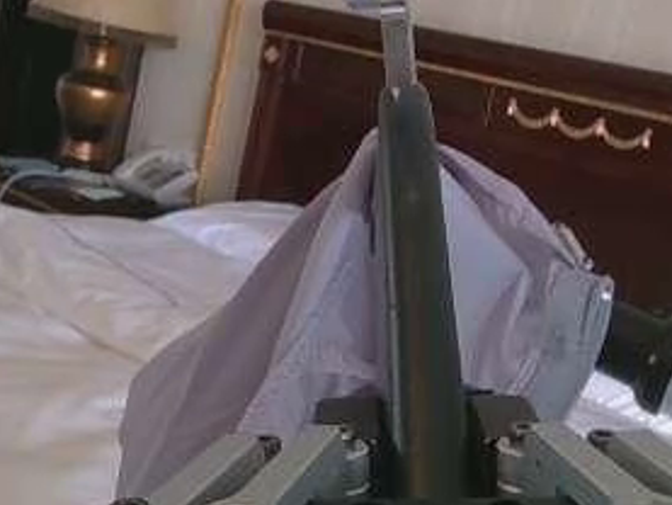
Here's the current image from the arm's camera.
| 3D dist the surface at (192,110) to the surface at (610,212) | 1.4 m |
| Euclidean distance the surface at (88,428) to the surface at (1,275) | 0.6 m |
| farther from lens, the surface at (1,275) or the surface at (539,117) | the surface at (539,117) |
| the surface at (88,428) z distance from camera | 1.1 m |
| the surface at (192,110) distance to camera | 2.9 m |
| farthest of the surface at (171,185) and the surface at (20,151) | the surface at (20,151) |
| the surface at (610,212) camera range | 2.1 m |
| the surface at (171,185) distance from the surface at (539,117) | 1.1 m |
